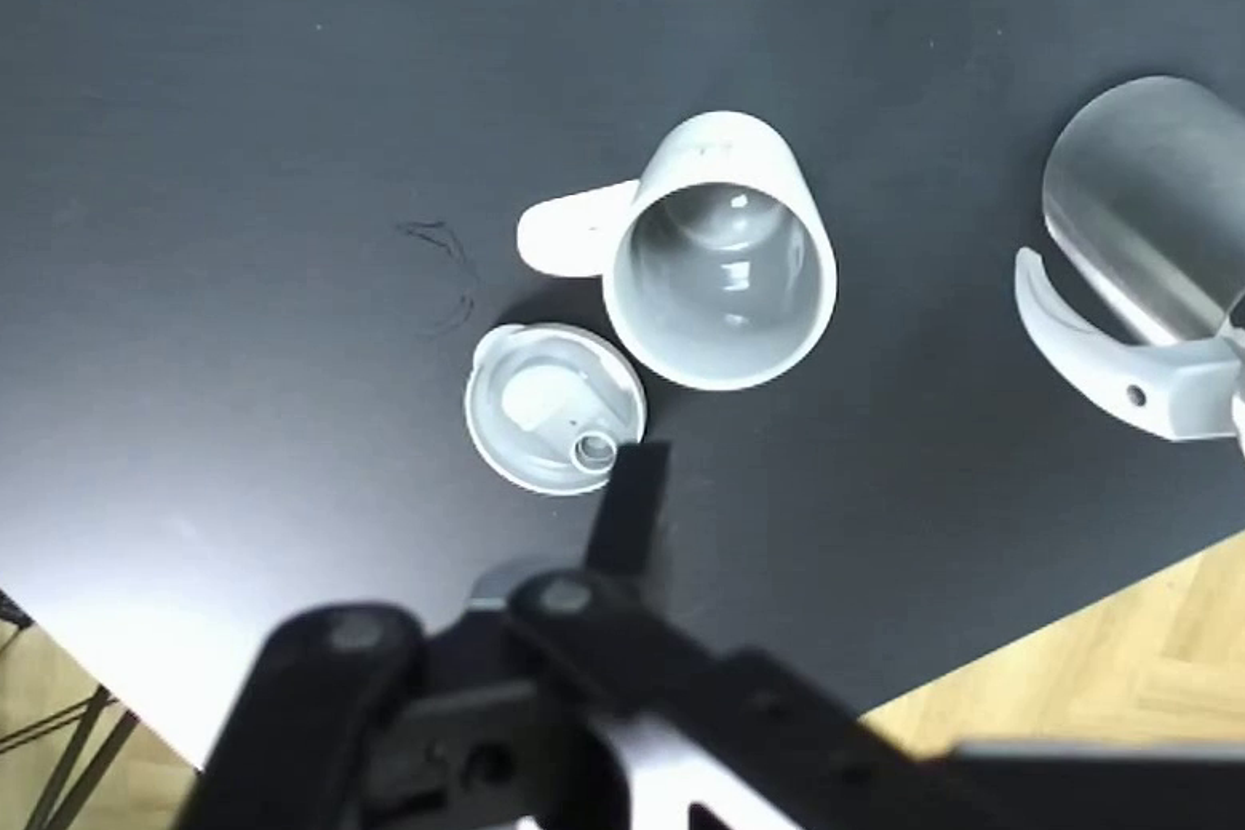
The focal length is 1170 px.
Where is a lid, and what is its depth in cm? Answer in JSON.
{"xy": [556, 399], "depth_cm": 57.5}
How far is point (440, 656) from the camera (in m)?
0.11
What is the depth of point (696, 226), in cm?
54.6
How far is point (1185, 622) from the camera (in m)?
1.63
